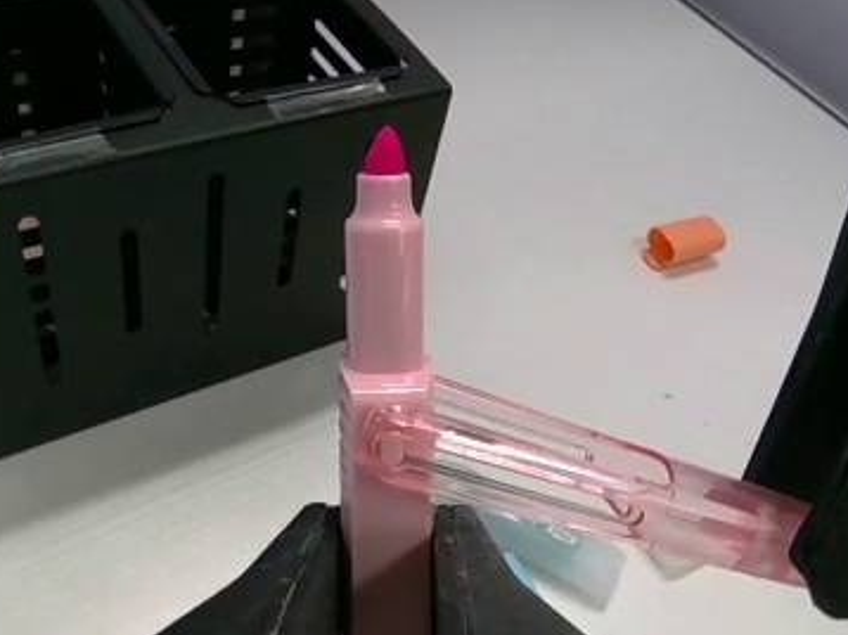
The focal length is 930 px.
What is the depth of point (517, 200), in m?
0.515
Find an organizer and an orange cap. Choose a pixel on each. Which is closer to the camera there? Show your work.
Organizer: at (117, 88), depth ≈ 33.6 cm
Orange cap: at (673, 242), depth ≈ 49.1 cm
Comparison: 33.6 < 49.1
Closer to the camera: organizer
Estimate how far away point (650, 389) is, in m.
0.445
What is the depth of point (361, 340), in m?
0.124
